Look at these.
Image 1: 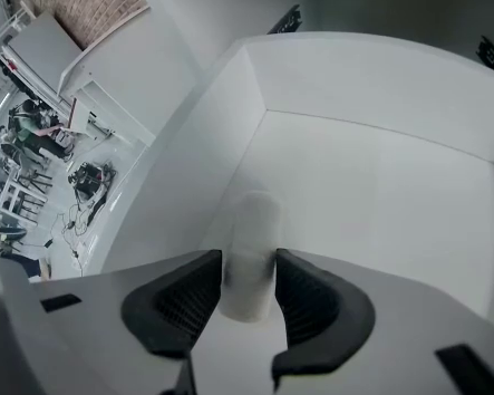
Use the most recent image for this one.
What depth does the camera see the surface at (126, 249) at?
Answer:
82 mm
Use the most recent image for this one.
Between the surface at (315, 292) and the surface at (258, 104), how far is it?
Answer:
149 mm
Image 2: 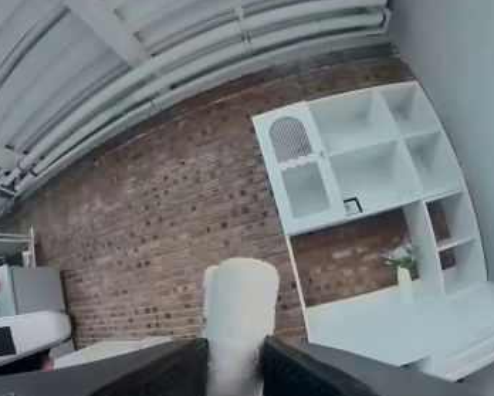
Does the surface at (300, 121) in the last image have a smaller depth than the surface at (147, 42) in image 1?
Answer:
No
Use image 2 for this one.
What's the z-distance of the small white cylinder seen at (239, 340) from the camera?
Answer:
92 mm
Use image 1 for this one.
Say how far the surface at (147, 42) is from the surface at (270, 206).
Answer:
748 mm
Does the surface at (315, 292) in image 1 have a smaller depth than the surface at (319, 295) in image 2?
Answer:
Yes
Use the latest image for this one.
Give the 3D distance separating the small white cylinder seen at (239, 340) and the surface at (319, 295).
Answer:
1250 mm
